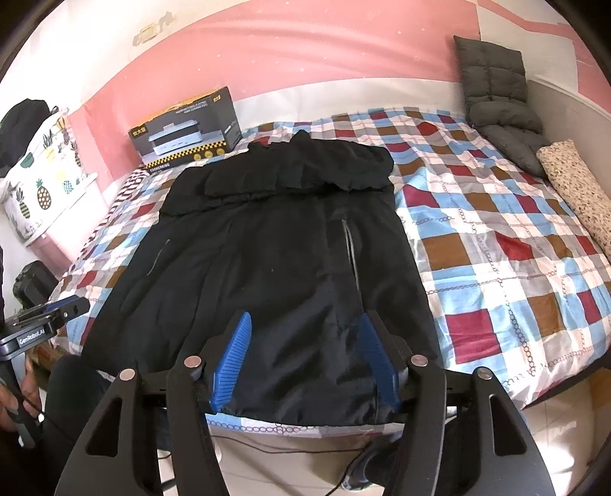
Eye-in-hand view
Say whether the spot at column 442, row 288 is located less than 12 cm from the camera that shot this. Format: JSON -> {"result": false}
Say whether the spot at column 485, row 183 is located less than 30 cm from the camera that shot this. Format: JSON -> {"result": false}
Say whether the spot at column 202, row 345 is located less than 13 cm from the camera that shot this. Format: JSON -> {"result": false}
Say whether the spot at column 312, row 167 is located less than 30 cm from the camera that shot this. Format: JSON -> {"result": false}
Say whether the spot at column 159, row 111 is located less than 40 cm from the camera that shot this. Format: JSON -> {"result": false}
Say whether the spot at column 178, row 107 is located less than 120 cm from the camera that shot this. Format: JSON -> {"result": true}
